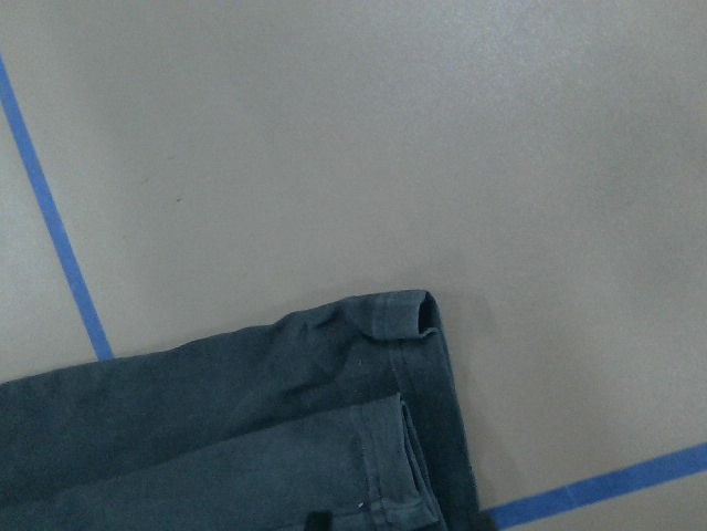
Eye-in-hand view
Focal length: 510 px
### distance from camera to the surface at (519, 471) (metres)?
0.21 metres.

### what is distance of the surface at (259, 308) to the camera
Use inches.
9 inches.

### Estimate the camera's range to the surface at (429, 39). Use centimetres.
22 centimetres.

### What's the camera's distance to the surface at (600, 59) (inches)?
8 inches.

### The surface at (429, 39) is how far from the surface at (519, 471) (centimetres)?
18 centimetres.

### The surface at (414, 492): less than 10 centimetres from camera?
No.

